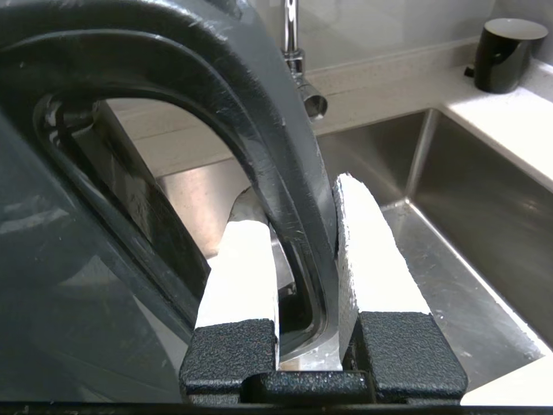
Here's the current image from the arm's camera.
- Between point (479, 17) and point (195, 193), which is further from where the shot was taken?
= point (479, 17)
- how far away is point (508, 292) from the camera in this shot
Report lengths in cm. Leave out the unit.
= 60.2
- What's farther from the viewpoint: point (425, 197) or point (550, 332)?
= point (425, 197)
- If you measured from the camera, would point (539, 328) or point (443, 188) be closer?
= point (539, 328)
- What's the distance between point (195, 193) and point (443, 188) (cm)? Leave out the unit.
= 44.1
